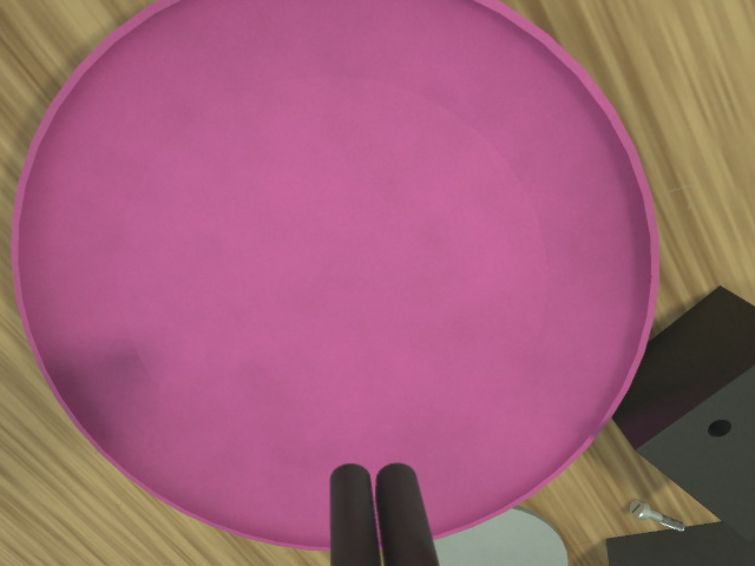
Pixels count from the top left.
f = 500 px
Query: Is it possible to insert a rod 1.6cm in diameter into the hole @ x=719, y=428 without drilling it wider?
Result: No
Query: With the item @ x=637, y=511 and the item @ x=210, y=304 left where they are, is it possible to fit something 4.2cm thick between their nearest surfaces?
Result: Yes
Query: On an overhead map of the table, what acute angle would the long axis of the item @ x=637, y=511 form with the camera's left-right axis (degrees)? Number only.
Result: 26
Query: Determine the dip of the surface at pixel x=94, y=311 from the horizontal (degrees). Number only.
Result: 20
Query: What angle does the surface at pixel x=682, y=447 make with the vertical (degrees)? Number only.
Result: 90
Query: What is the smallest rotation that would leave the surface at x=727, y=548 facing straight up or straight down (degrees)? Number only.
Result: 90
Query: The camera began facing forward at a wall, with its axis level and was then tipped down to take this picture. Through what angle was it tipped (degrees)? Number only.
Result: 67
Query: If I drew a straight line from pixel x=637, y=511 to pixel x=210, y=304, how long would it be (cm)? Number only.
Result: 24.3
